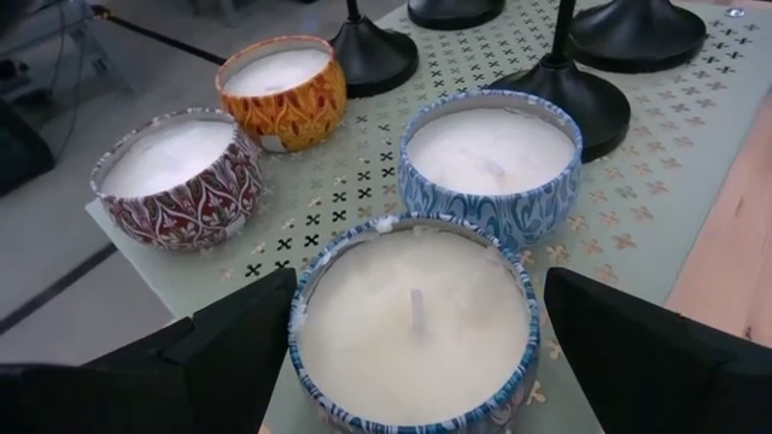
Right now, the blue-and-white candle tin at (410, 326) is 12 millimetres from the gripper tips.
